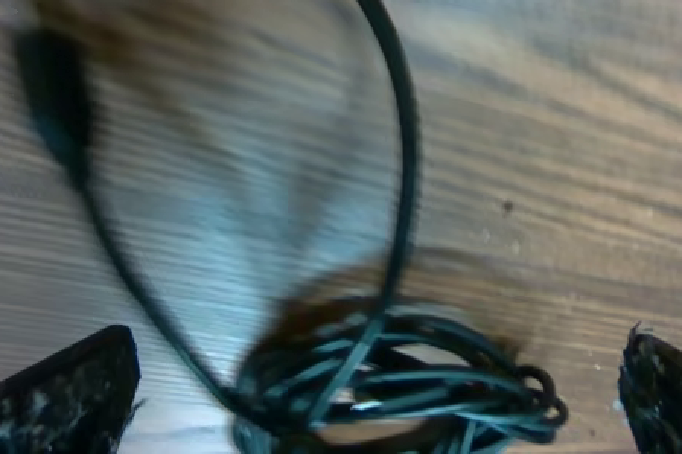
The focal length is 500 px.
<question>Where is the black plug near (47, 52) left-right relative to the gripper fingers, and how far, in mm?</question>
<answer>85 millimeters left, more or less.</answer>
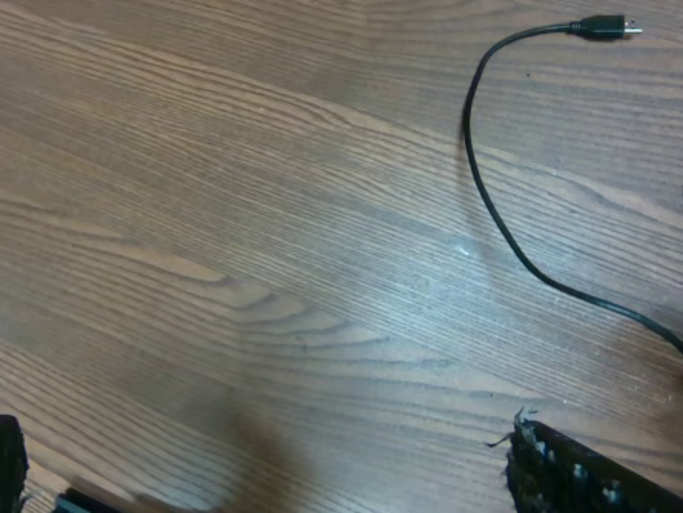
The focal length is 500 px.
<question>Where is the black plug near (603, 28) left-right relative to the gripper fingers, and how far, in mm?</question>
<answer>254 millimeters right, more or less.</answer>
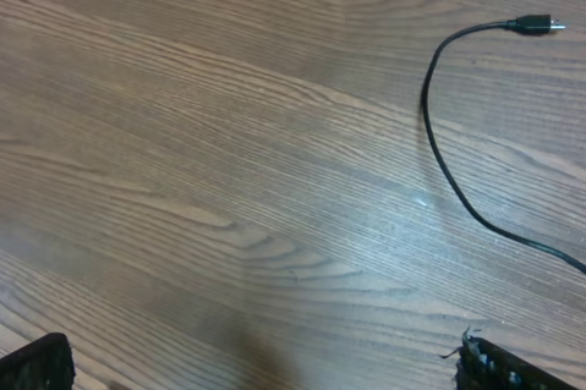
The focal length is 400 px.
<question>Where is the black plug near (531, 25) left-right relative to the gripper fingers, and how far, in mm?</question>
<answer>252 millimeters right, more or less.</answer>
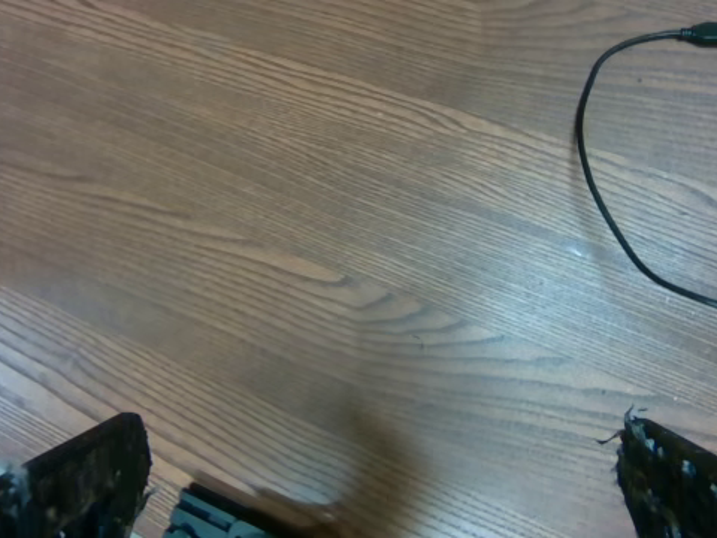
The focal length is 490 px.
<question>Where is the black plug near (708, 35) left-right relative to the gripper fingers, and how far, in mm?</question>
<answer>252 millimeters right, more or less.</answer>
